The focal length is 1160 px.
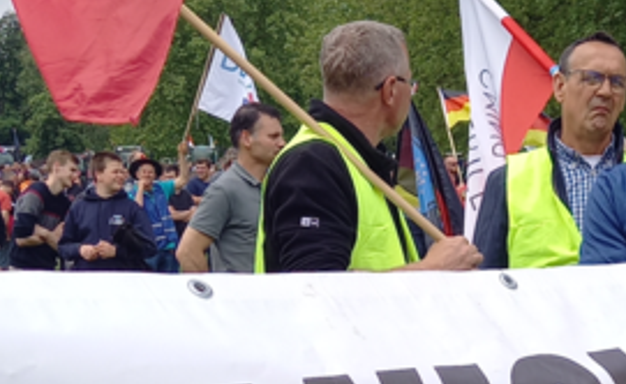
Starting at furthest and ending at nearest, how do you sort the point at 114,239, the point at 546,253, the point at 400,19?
the point at 400,19
the point at 114,239
the point at 546,253

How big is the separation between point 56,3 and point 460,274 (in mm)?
1393

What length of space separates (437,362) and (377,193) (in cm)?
131

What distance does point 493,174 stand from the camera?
4122 mm

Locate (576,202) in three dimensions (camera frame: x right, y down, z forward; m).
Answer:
(0.92, 0.04, 4.02)

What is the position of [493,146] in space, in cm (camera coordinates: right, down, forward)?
(99, -25, 636)

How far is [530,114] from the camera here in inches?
242

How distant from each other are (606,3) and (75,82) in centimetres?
2263

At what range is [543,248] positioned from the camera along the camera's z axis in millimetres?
3833

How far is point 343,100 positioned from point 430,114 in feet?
83.7

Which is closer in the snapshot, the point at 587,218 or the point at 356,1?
the point at 587,218

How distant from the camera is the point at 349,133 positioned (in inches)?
131

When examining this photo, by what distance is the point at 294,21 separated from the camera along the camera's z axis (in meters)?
44.7

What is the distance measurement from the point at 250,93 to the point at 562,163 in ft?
28.5

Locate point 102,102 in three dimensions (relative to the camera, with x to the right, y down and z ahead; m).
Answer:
(-0.52, -0.22, 2.97)

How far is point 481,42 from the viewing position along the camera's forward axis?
21.1ft

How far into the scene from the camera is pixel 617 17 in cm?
2417

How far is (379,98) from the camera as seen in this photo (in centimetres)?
342

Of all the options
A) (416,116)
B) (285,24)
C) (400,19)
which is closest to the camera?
(416,116)

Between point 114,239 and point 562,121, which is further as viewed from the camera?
point 114,239

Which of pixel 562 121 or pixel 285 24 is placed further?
pixel 285 24

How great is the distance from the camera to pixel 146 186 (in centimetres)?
1256

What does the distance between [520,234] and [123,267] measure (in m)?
6.02
